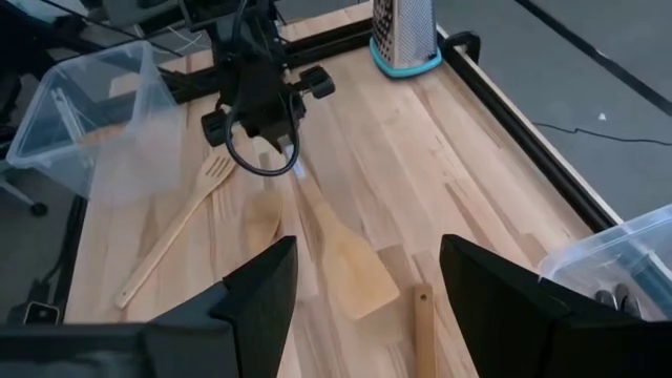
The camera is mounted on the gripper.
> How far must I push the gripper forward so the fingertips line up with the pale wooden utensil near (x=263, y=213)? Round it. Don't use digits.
thirty-nine centimetres
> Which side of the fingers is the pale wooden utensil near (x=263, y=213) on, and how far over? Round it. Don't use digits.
left fourteen centimetres
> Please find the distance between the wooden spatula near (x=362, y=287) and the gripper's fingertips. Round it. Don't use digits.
thirty-five centimetres
